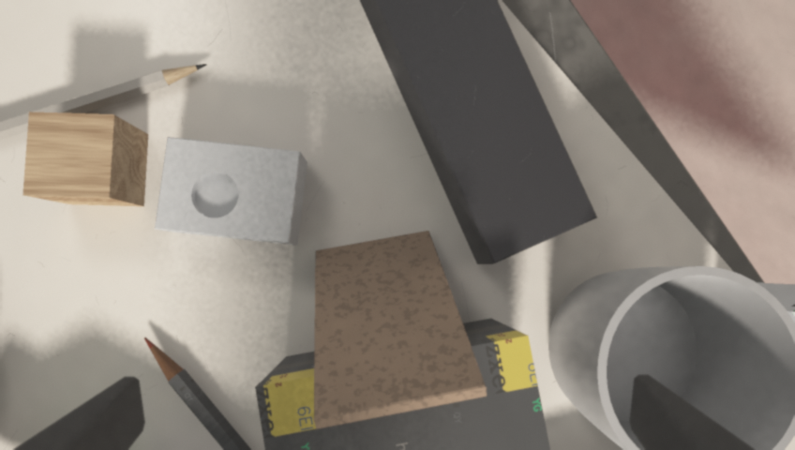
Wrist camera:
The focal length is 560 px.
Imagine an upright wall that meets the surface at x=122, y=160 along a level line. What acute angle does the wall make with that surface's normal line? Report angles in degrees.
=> 90
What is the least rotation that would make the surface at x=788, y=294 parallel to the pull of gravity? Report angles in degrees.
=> 0
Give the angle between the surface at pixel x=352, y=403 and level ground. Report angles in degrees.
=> 57
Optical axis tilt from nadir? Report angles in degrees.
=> 5
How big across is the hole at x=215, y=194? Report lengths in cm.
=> 2
